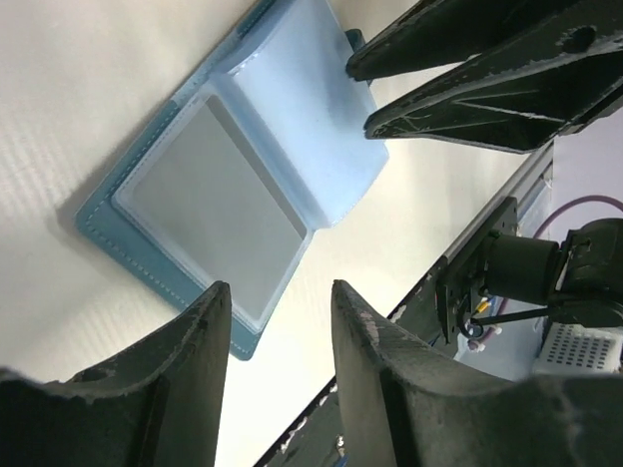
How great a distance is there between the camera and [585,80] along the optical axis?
16.9 centimetres

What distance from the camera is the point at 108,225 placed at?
0.135 m

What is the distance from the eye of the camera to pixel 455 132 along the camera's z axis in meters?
0.193

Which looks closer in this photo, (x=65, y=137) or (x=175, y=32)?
(x=65, y=137)

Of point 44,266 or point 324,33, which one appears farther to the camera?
point 324,33

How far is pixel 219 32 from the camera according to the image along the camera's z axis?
0.550 feet

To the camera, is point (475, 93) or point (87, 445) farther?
point (475, 93)

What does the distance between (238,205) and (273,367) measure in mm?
94

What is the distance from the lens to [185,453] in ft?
0.247

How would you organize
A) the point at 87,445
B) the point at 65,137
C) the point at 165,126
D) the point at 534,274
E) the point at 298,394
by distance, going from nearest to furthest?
the point at 87,445, the point at 65,137, the point at 165,126, the point at 298,394, the point at 534,274

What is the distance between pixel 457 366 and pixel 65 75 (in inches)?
5.24

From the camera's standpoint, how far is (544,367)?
73.0 cm

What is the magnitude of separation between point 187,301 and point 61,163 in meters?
0.067

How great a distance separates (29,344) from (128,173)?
0.062 meters

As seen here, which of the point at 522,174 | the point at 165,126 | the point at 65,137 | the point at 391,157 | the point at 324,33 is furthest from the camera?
the point at 522,174

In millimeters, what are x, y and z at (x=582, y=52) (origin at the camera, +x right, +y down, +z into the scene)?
(87, -59, 144)

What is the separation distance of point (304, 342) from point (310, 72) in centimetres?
14.1

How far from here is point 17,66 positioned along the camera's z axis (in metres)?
0.117

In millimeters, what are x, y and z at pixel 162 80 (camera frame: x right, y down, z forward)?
(-54, -55, 152)

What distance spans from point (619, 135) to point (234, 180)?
0.628m

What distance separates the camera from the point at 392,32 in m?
0.183

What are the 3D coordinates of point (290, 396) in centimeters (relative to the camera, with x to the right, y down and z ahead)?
(-1.2, 9.0, 23.8)

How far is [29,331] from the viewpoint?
0.128 meters
